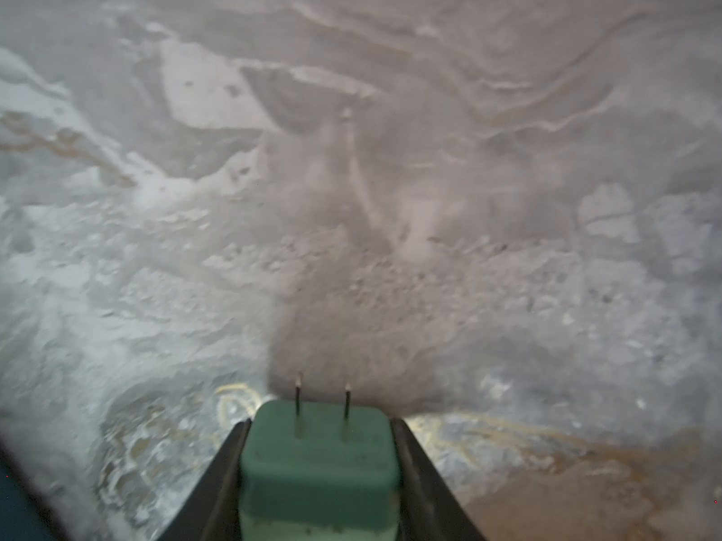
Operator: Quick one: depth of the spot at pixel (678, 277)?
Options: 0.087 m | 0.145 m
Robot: 0.087 m
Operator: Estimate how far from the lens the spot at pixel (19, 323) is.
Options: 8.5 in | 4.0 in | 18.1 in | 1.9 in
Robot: 4.0 in
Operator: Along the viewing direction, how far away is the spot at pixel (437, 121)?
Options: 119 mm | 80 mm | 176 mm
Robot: 80 mm
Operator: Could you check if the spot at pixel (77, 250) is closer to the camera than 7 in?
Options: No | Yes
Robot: Yes
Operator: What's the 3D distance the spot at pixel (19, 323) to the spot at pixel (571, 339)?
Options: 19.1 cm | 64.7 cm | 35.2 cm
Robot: 19.1 cm
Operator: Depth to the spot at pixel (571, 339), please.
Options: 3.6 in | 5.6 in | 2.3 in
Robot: 3.6 in
